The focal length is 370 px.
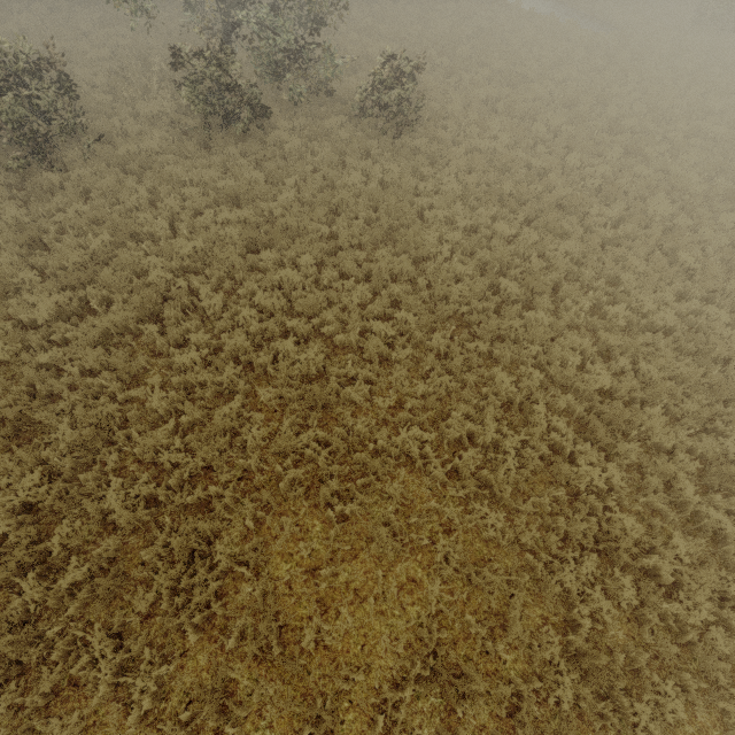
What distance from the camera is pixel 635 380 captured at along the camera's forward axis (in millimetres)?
7707

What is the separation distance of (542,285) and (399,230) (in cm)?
437

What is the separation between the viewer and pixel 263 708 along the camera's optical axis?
5.11 m

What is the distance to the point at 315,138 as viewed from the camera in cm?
1322

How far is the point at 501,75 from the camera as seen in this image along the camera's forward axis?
55.7 ft

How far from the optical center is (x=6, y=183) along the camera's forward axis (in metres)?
11.0

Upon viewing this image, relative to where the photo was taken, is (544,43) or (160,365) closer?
(160,365)

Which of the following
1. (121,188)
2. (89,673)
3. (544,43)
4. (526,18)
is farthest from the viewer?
(526,18)

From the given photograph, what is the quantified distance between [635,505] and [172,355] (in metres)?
9.71

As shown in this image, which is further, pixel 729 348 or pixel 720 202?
pixel 720 202

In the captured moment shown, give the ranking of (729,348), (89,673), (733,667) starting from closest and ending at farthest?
1. (89,673)
2. (733,667)
3. (729,348)

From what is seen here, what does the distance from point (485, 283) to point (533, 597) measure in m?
6.70

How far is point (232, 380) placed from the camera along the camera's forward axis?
25.1ft

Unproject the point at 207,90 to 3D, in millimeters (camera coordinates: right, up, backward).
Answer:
(-4945, 8561, -11344)

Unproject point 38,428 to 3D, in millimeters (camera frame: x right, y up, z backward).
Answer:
(-6019, -1124, -6723)

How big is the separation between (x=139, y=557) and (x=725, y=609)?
9541 mm

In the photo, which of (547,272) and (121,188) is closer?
(547,272)

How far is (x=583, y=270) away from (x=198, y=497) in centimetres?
1081

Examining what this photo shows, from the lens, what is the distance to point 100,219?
32.8 ft

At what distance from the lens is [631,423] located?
7414mm

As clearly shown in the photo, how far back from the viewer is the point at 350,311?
29.6 feet

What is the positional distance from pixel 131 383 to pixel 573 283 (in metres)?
10.7

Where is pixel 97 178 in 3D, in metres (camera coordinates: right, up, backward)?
(-8.02, 5.60, -10.90)
